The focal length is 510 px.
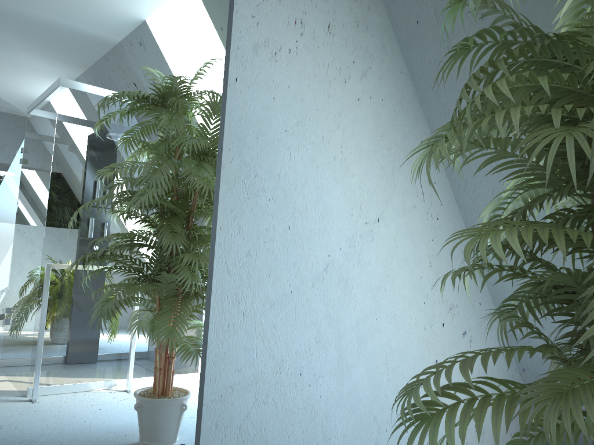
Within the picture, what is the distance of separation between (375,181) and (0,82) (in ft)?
4.41

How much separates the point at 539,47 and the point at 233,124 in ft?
3.10

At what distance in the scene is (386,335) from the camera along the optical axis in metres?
2.10

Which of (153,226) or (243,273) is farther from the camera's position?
(243,273)

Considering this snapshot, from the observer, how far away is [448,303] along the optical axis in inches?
93.5

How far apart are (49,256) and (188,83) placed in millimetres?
659

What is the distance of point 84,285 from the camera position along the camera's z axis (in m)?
1.38

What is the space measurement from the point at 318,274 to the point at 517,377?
152 cm

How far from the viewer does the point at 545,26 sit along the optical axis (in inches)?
69.7

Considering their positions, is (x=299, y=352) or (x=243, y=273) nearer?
(x=243, y=273)

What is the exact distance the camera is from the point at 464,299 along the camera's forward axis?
245 centimetres

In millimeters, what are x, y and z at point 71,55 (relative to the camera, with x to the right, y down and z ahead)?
(-605, -447, 1378)

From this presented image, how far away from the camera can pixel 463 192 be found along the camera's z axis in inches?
93.6

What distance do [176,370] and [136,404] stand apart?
5.7 inches

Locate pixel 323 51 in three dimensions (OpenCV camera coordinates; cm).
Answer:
(10, -64, 193)

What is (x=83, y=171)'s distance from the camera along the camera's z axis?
1.39 m

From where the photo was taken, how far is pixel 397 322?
2.15 meters

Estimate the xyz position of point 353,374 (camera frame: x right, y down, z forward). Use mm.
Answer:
(218, 587, 1982)

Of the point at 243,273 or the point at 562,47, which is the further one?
the point at 243,273

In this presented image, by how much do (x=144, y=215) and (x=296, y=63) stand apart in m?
0.79

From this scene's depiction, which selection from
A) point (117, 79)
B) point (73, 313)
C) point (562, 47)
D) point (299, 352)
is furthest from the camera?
point (299, 352)

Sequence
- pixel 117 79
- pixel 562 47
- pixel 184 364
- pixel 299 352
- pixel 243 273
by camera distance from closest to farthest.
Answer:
pixel 562 47 < pixel 117 79 < pixel 184 364 < pixel 243 273 < pixel 299 352

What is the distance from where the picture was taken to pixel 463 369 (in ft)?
3.01
